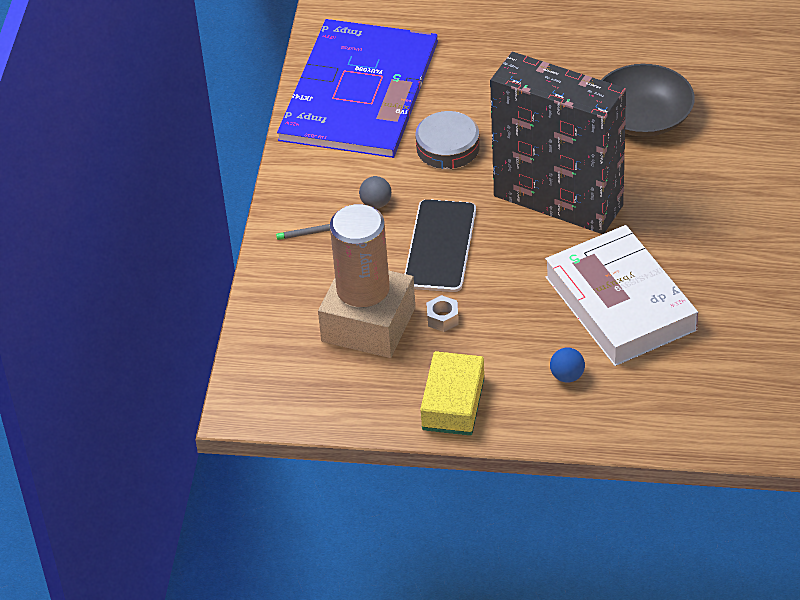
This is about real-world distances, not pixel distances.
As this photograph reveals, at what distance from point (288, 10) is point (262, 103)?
0.273m

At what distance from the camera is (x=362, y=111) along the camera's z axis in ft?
10.648

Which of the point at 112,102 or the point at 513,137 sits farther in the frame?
the point at 112,102

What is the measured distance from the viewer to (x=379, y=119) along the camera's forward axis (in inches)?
127.28

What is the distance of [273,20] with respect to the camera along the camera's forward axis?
471.7cm

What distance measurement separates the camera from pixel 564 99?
295.9 centimetres

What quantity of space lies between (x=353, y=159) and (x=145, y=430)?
0.622 m

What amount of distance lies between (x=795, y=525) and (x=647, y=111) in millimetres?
896

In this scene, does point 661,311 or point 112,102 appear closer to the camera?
point 661,311

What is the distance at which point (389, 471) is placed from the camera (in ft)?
12.895

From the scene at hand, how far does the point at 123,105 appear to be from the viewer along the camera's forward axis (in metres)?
3.327

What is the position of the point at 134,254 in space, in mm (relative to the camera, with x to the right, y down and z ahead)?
(-383, -66, 3442)

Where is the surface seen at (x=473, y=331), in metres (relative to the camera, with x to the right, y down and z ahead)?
(0.092, 0.039, 2.984)

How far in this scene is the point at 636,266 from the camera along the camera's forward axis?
2996 millimetres

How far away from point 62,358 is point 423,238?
1.613ft

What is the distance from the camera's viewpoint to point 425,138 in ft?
10.415

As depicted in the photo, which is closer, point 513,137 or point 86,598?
point 513,137
